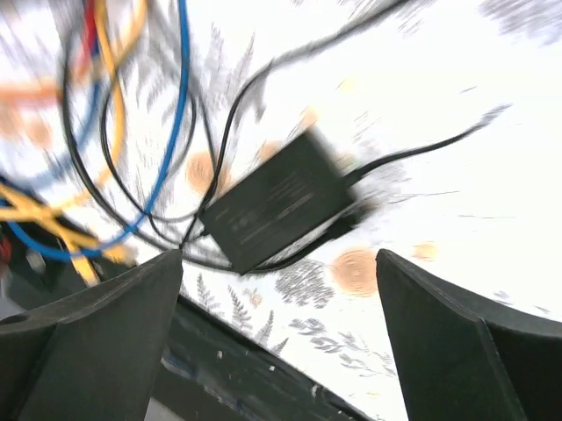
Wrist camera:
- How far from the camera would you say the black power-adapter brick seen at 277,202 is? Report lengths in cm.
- 24.5 centimeters.
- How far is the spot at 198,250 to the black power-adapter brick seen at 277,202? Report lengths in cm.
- 10.5 centimeters.
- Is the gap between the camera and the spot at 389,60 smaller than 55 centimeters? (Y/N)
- Y.
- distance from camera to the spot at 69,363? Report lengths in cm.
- 7.1 centimeters.
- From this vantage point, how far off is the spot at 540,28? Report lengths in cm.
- 21.2 centimeters.
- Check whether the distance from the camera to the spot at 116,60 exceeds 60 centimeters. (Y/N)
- N.
